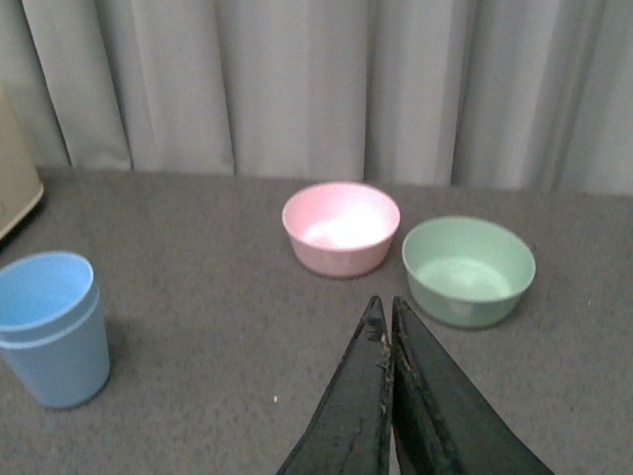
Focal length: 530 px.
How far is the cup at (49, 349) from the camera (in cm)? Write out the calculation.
Real span ≈ 11.7 cm
Edge pixels: (24, 257), (66, 408)
Span in pixels = √((66 - 24)² + (408 - 257)²) = 157 px
Depth = focal length · real span / span in pixels = 530 · 11.7 / 157 = 39.5 cm
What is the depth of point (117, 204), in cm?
65.0
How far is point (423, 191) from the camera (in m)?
0.678
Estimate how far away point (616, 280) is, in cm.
52.6
